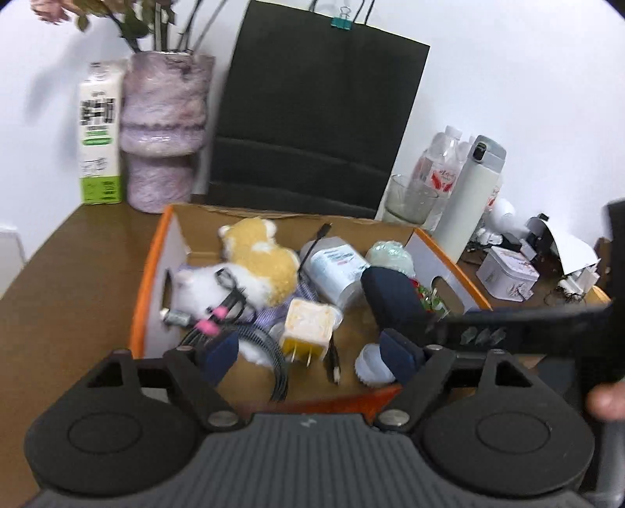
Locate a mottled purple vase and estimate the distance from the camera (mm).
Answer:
[162, 129], 315 mm

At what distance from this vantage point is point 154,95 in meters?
0.284

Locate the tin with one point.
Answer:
[508, 277]

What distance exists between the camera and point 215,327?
0.217 metres

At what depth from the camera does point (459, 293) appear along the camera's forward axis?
0.311 meters

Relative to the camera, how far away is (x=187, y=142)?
34.7 cm

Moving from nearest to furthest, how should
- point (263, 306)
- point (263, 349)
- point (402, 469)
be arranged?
point (402, 469)
point (263, 349)
point (263, 306)

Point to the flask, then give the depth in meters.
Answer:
(468, 203), 0.410 meters

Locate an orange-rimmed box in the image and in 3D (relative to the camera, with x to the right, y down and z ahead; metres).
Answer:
(150, 269), at (-0.121, 0.006, 0.199)

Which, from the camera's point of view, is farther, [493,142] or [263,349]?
[493,142]

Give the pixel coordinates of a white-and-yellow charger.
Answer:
[308,326]

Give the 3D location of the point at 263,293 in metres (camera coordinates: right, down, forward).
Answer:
(-0.040, 0.027, 0.247)

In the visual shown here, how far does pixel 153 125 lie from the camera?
30.5cm

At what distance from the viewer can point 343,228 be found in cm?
35.2

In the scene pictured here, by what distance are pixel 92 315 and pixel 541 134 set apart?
85.9cm

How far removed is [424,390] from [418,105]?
0.511m

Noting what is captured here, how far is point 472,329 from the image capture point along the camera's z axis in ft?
0.471

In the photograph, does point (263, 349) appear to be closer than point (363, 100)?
Yes

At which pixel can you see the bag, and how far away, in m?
(312, 109), 0.342 m

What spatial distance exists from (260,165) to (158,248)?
20.7cm

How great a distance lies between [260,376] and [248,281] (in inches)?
3.19

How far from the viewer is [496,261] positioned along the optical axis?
16.95 inches

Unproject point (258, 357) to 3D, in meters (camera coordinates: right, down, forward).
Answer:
(-0.042, 0.079, 0.229)
